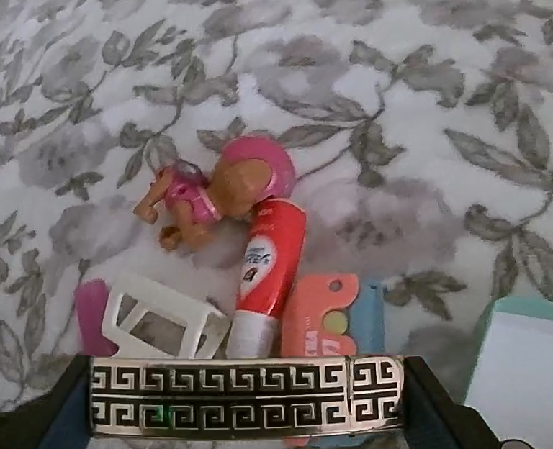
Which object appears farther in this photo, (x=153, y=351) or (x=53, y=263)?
(x=53, y=263)

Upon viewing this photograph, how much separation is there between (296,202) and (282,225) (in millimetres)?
29

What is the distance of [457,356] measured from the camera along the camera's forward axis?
17.2 centimetres

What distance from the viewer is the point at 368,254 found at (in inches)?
7.95

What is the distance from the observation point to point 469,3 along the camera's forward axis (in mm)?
263

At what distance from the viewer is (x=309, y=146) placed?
0.234 meters

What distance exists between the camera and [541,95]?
0.210m

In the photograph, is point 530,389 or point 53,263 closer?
point 530,389

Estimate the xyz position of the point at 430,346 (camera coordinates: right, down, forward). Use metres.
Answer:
(0.067, 0.051, 0.177)

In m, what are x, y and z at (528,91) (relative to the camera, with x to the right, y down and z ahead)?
(0.142, -0.075, 0.212)

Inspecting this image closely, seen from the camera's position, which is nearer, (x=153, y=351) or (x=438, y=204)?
(x=153, y=351)

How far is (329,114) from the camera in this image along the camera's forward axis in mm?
237

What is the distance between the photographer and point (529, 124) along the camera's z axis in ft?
0.678

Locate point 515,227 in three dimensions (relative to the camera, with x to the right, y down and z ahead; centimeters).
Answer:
(11.4, 0.1, 19.0)

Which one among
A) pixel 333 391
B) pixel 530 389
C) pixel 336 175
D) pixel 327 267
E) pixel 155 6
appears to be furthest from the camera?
pixel 155 6

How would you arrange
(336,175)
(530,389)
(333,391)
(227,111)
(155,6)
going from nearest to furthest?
(333,391) < (530,389) < (336,175) < (227,111) < (155,6)

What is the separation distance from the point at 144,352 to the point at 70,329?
6.5 centimetres

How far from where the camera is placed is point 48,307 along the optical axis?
22.7cm

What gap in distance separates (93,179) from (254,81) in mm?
117

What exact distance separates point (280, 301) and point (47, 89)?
283 mm

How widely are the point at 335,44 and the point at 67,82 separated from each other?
217 millimetres

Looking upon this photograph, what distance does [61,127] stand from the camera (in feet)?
0.969

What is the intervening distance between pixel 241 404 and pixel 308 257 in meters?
0.113
